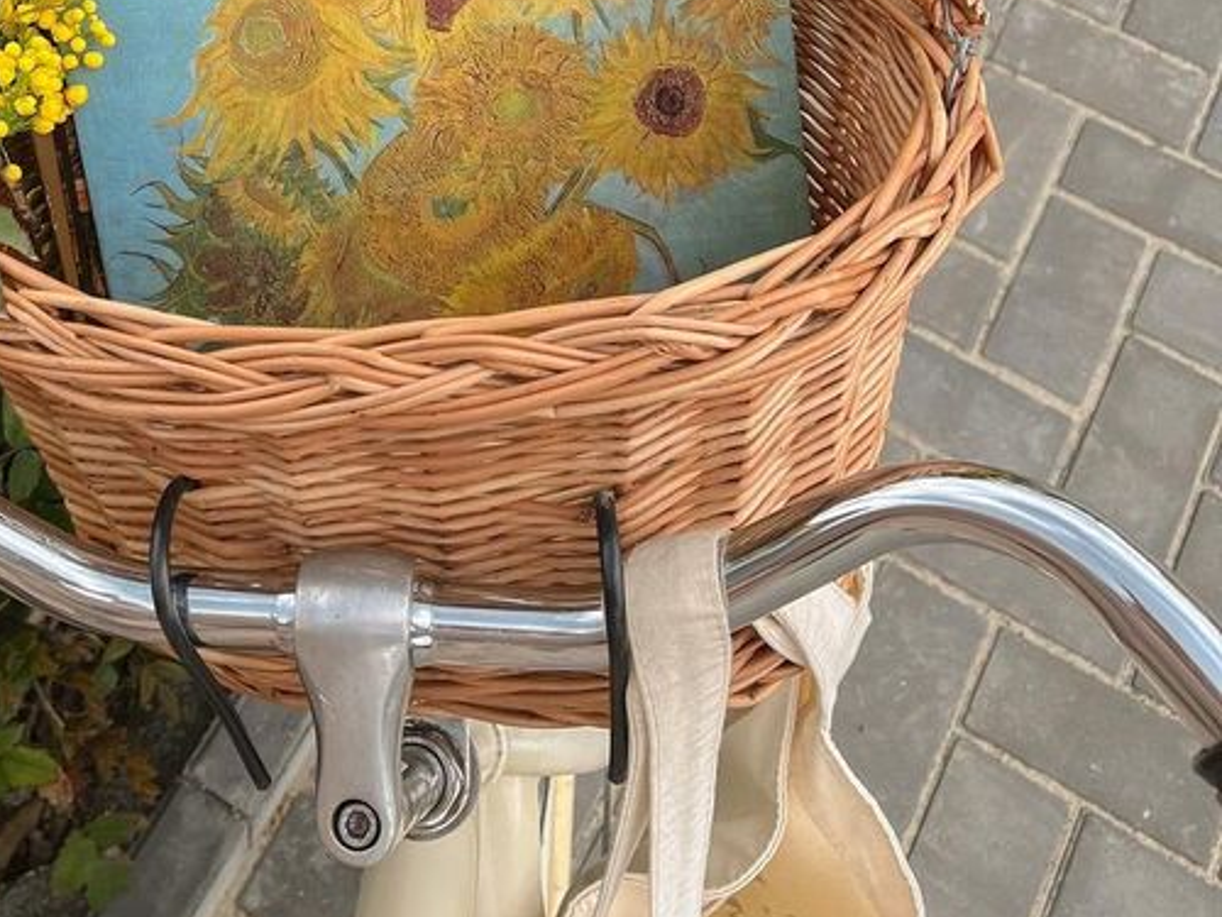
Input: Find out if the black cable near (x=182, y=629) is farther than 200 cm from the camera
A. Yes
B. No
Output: B. No
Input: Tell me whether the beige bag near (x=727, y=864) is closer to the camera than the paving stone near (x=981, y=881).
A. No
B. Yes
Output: B. Yes
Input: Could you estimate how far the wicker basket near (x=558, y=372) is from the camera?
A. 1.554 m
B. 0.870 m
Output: B. 0.870 m
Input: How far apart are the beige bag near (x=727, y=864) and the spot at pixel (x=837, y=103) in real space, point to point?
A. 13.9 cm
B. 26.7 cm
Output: B. 26.7 cm
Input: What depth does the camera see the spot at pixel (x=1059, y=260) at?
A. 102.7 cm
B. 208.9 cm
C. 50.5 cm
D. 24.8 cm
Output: B. 208.9 cm
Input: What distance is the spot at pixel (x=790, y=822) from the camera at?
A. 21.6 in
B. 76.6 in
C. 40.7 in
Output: C. 40.7 in
